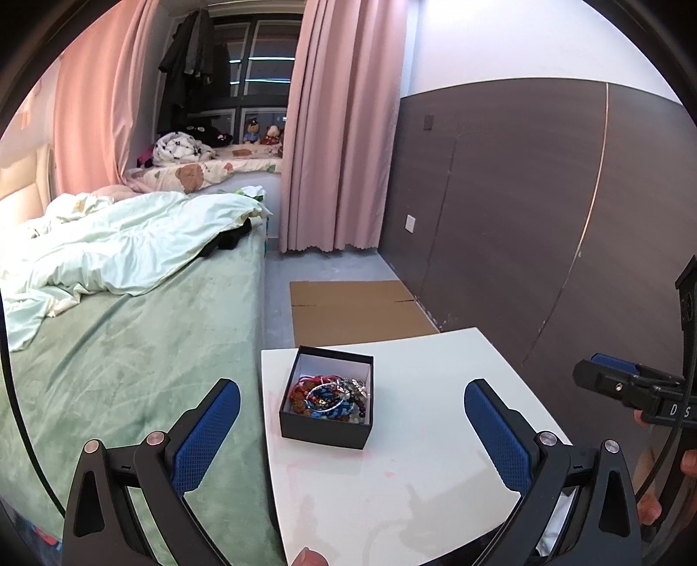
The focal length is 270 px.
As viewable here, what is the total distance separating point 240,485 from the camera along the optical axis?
23.2 centimetres

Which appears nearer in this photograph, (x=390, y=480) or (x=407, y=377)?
(x=390, y=480)

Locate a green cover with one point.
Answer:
(109, 362)

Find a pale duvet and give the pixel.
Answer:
[122, 244]

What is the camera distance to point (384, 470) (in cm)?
27.5

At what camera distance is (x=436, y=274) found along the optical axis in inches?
50.12

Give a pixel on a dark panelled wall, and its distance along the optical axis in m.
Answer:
(523, 218), 0.730 m

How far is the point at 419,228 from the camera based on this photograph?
1.40 m

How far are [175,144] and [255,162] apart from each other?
679mm

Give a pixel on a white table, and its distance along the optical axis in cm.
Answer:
[427,457], 29.2 cm

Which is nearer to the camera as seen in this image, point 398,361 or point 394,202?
point 398,361

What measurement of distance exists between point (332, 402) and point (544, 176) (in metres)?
0.87

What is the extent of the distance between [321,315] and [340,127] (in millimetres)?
1114

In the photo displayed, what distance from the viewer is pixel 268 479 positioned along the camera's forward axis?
0.26 m

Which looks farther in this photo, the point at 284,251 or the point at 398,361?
the point at 284,251

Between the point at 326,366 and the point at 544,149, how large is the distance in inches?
35.25

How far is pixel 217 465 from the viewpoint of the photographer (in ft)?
0.80

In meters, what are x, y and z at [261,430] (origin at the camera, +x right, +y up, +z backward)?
(-0.118, -0.168, -0.311)

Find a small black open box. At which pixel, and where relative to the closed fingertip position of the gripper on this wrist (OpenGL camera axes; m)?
(325, 429), offset (-0.028, -0.107, -0.145)

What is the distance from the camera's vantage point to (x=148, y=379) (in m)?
0.32

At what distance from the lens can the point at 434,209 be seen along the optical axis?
1240mm

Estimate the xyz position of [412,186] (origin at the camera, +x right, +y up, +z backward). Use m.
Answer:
(0.360, 0.679, -1.427)
